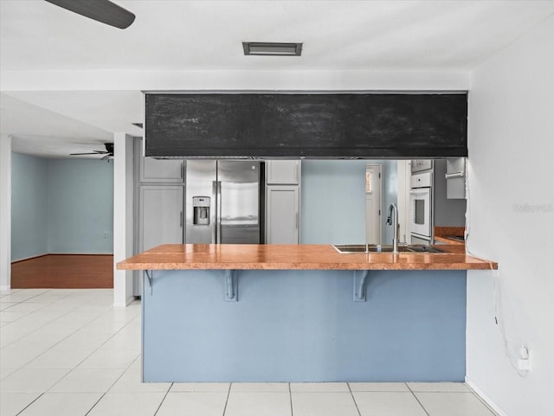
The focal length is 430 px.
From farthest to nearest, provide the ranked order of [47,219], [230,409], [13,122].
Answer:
[47,219] → [13,122] → [230,409]

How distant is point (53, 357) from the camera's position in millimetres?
3621

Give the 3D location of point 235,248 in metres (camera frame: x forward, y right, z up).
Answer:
(3.57, -0.34, -0.34)

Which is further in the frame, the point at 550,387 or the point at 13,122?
the point at 13,122

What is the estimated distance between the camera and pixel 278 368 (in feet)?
10.4

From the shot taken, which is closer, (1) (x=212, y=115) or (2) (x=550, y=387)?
(2) (x=550, y=387)

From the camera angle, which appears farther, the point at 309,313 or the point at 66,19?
the point at 309,313

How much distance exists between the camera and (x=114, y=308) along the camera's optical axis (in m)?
5.30

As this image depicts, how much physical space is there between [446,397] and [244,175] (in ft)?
10.6

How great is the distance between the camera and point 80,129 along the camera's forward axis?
534 cm

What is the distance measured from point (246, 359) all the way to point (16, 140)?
18.7ft

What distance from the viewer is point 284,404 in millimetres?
2797

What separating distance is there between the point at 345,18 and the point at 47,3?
1515 millimetres

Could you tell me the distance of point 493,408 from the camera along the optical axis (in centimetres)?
270

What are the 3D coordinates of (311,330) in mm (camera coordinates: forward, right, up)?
(3189, 255, -918)

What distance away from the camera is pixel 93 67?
3123 mm

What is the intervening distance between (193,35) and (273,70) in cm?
81

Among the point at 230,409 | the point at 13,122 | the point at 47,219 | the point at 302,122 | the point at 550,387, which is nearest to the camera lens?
the point at 550,387

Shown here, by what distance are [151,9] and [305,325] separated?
2315 millimetres

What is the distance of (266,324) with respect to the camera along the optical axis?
3.19 metres

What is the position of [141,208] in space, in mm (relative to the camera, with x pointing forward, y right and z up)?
(5637, -1788, -11)

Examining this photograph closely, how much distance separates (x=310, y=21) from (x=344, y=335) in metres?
2.17

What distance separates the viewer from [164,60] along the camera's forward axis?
2982mm
